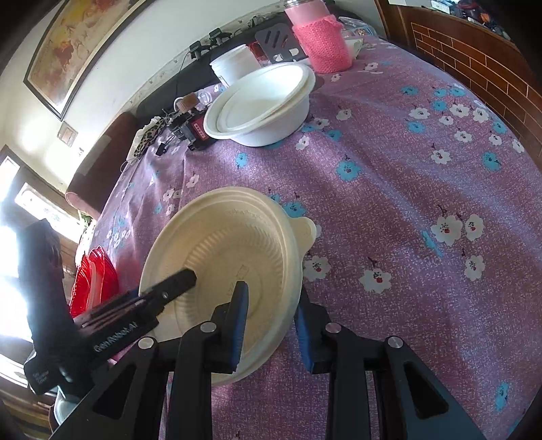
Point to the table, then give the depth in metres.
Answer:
(423, 162), 0.138 metres

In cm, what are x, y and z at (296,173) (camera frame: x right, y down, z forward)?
(2.8, -5.8, 19.5)

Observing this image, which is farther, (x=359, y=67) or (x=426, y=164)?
(x=359, y=67)

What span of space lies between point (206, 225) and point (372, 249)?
132 mm

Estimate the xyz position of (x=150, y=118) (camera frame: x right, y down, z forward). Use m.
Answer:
(-0.962, -0.942, 1.312)

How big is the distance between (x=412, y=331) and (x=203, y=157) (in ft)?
1.09

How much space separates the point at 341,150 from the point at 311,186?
0.05 meters

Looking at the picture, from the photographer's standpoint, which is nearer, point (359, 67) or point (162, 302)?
point (162, 302)

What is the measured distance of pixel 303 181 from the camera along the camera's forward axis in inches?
7.35

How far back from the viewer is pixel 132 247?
11.43 inches

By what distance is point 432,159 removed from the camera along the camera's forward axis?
0.445ft

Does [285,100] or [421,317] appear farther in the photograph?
[285,100]

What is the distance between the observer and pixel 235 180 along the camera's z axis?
0.787ft

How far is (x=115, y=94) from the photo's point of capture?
1204mm

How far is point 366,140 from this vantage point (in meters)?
0.18

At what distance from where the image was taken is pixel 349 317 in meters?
0.12

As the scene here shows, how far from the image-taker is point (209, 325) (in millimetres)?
78

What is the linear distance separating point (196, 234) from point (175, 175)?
0.656 feet
